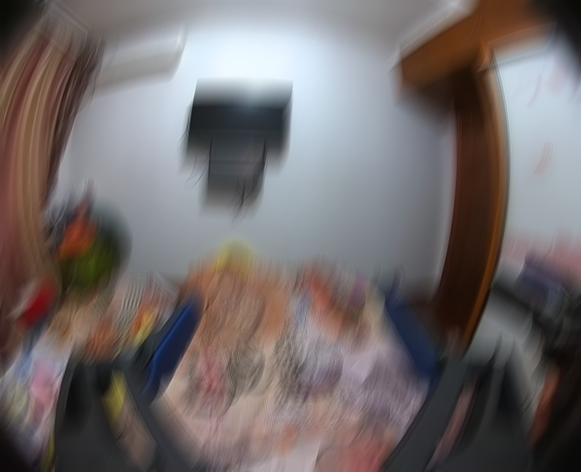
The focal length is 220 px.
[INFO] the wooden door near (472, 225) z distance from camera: 1.56 meters
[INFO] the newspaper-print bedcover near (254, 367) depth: 0.44 meters
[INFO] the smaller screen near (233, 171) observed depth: 1.46 meters
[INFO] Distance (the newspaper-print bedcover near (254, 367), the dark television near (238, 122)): 1.48 meters
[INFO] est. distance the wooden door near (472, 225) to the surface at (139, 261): 2.92 meters
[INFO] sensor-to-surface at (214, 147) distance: 1.42 meters
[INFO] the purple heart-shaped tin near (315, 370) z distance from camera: 0.41 meters
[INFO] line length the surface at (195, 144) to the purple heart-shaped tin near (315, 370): 1.51 meters
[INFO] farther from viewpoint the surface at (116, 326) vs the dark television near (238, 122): the dark television near (238, 122)
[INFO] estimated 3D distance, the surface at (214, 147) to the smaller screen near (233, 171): 0.23 meters
